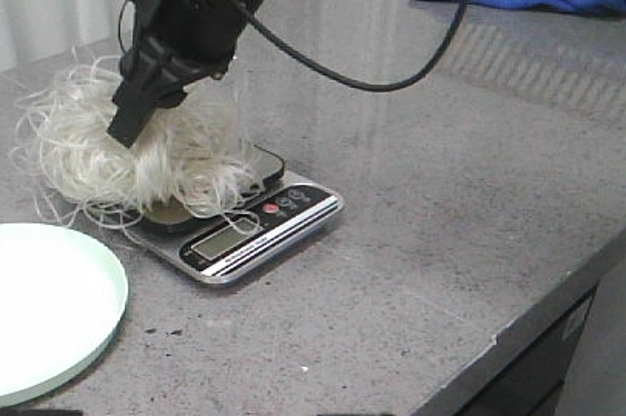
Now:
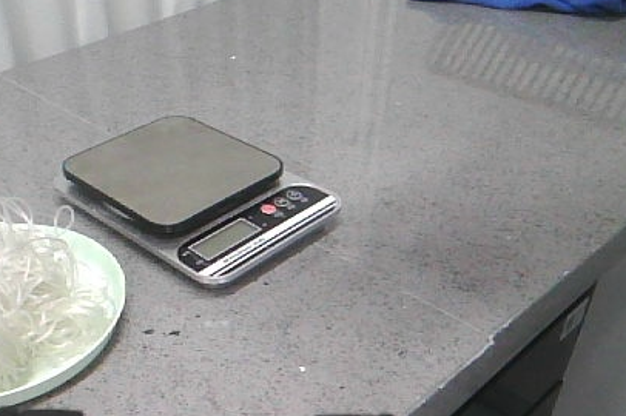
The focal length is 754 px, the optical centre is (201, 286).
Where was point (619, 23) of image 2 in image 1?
[621, 24]
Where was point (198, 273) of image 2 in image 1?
[200, 273]
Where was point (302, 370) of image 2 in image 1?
[305, 370]
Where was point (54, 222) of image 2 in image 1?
[56, 221]
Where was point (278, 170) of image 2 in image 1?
[280, 169]
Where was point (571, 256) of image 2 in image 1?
[573, 256]
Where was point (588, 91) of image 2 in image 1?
[590, 91]
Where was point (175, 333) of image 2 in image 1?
[177, 333]
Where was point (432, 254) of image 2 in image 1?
[434, 254]
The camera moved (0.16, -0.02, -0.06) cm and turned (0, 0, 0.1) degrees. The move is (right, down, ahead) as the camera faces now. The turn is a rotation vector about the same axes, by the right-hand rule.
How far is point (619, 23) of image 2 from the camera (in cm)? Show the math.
Match in image 1: (621, 24)
Lens distortion: small
Corrected for the turn = (621, 24) rotated by (0, 0, -0.1) degrees = (621, 23)
Parallax in x = 621 − 619 = 2 px, too small to triangulate
Depth by eye ≈ 90.7 cm
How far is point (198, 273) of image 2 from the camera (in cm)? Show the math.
Match in image 1: (200, 273)
Lens distortion: small
Corrected for the turn = (200, 273) rotated by (0, 0, -0.1) degrees = (200, 273)
Parallax in x = 200 − 198 = 2 px, too small to triangulate
Depth by eye ≈ 51.3 cm
